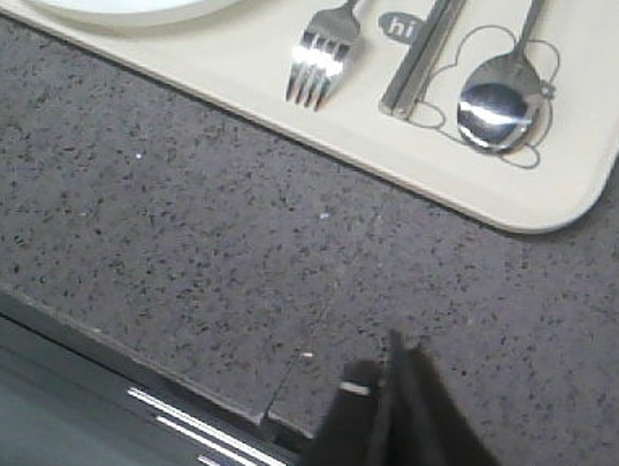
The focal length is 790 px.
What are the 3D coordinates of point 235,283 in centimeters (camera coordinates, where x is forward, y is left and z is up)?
(33.0, 3.0, -2.1)

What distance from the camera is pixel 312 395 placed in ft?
1.009

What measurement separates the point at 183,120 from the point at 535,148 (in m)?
0.160

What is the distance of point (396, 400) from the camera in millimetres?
98

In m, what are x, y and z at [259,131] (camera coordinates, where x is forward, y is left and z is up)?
(0.363, 0.023, 0.046)

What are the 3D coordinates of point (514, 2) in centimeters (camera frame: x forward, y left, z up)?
(38.3, -10.1, 11.4)

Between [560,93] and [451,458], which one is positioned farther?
[560,93]

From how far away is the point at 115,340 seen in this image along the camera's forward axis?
323 millimetres

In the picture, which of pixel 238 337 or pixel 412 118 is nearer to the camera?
pixel 238 337

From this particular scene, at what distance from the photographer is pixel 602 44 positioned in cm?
36.7

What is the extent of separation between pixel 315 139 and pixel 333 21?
62 millimetres

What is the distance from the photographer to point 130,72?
15.03 inches

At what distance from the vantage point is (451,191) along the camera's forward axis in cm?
33.8

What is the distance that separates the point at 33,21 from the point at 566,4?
0.256 meters

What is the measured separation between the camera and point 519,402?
0.980ft

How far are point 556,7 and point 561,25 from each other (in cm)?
1.1

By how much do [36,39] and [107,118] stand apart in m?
0.061

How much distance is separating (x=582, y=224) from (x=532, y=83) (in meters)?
0.070

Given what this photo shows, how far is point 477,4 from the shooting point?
0.384 meters

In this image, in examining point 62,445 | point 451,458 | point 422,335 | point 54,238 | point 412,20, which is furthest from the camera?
point 62,445

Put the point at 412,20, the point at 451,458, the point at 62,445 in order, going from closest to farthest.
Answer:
the point at 451,458 < the point at 412,20 < the point at 62,445

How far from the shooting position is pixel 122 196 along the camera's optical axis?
1.155 ft

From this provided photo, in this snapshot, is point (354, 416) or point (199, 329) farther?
point (199, 329)
